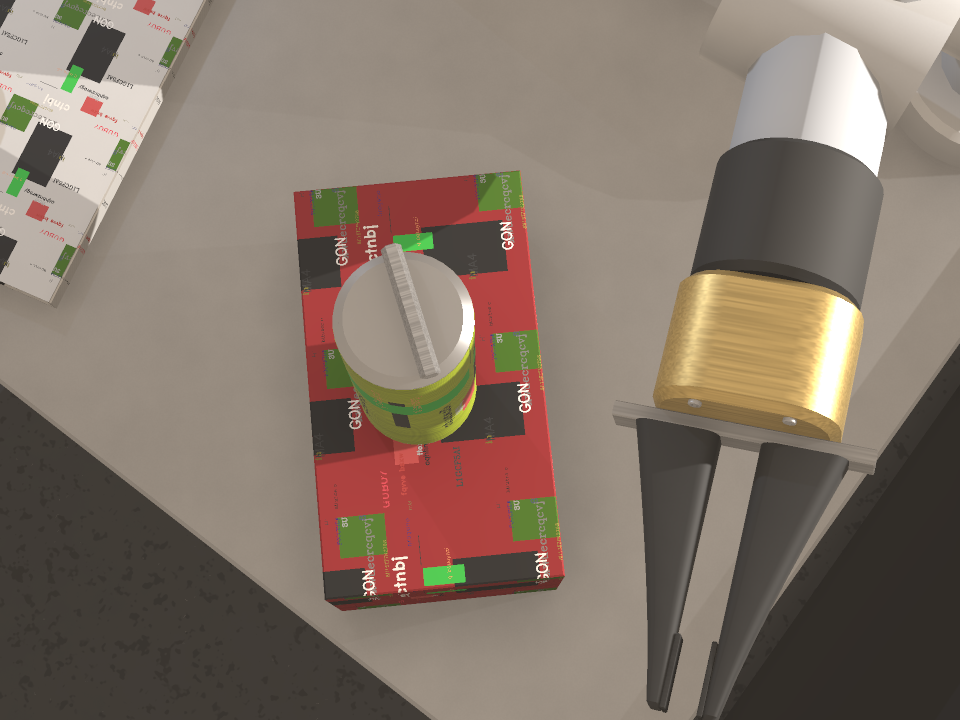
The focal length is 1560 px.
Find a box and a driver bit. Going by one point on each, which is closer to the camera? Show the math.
Box: pixel (463, 481), depth ≈ 70.0 cm
Driver bit: pixel (410, 311), depth ≈ 57.2 cm
Compare the depths: 57.2 < 70.0
Closer to the camera: driver bit
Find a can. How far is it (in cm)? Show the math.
Location: (391, 354)
Edges: (339, 350), (474, 346)
Size in pixels = √((474 - 339)² + (350 - 346)²) = 135 px
Real size ≈ 5.0 cm
Distance from the camera = focal length × real size / size in pixels = 1560 × 5.0 / 135 = 57.8 cm
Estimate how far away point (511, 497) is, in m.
0.698
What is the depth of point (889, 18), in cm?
58.8
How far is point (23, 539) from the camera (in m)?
1.538
